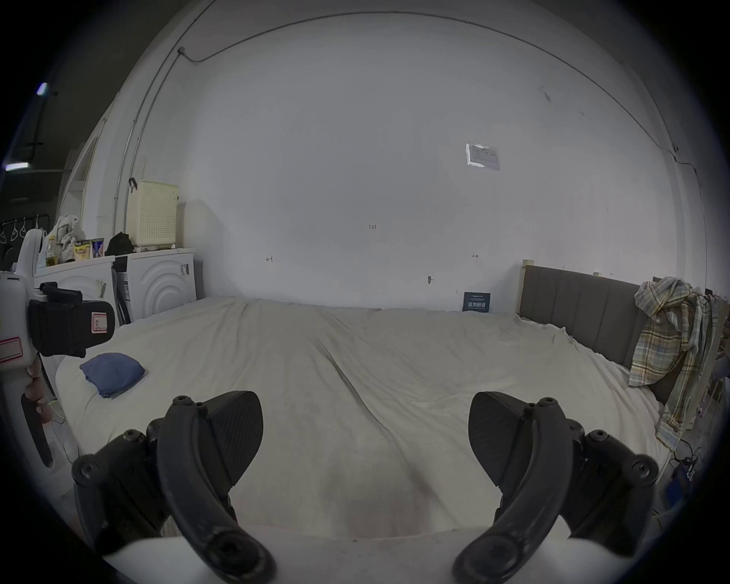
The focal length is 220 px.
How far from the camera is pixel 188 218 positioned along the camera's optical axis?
1.28 m

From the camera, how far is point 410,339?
0.75 metres

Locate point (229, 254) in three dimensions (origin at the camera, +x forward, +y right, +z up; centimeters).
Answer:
(129.5, -94.1, 26.2)

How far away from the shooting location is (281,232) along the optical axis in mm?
1231

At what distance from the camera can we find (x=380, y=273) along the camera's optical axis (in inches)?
48.05

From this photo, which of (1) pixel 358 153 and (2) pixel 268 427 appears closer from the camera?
(2) pixel 268 427

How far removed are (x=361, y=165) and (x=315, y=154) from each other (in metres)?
0.30

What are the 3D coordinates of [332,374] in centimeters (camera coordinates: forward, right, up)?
(51.8, -8.3, -20.7)

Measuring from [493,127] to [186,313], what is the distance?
2100mm

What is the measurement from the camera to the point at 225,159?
1166 millimetres

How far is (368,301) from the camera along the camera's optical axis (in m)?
1.25

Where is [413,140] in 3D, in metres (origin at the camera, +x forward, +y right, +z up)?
(1.058, 0.290, 0.900)

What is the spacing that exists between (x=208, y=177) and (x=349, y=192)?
1143 millimetres

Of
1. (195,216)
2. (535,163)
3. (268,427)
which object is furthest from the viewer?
(195,216)

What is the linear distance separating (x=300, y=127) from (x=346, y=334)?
1.30m

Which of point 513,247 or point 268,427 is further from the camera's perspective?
point 513,247

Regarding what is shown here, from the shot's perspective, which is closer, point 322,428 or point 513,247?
point 322,428

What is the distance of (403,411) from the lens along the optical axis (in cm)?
39.6

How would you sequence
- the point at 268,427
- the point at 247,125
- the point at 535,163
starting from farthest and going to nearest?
the point at 247,125 → the point at 535,163 → the point at 268,427

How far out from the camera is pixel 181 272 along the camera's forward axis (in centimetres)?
108.2

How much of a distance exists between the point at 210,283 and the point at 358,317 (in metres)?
1.19

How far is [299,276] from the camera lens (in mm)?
1267

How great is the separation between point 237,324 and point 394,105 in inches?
59.24
